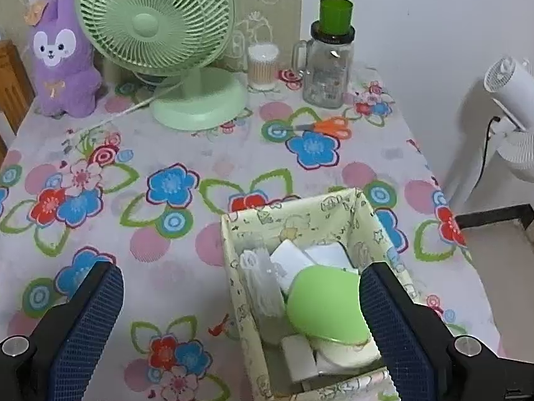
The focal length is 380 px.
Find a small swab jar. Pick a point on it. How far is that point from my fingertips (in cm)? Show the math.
Where the fingertips would meet: pixel (243, 273), depth ≈ 12.9 cm
Small swab jar: pixel (263, 66), depth ≈ 65.8 cm
Ahead = object depth - fingertip depth = 65.8 - 12.9 = 52.9 cm
Right of the fingertips ≈ 4.1 cm
Down from the fingertips ≈ -21.5 cm
Straight-line distance = sqrt(ahead^2 + right^2 + down^2) = sqrt(52.9^2 + 4.1^2 + (-21.5)^2) = 57.2 cm
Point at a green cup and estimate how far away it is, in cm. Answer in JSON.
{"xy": [336, 15], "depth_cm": 53.7}
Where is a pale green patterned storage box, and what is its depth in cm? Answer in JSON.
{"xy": [243, 234], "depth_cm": 39.7}
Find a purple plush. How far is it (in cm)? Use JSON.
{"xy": [60, 66], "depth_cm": 59.6}
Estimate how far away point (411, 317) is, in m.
0.09
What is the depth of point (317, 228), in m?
0.42
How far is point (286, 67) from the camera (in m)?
0.75
